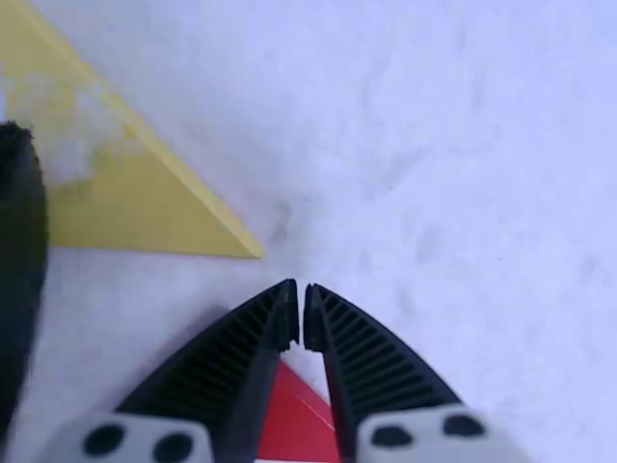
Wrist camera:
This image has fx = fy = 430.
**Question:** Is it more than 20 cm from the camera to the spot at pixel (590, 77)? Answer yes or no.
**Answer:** no

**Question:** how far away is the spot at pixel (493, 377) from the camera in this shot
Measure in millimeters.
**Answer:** ~139 mm

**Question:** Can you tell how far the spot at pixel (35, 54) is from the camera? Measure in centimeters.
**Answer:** ~10.9 cm

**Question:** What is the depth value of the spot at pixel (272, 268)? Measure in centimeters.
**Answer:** ~13.2 cm

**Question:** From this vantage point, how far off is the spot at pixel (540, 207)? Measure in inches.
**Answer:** ~4.8 in

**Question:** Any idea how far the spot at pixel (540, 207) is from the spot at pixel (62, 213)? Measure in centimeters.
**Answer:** ~13.4 cm

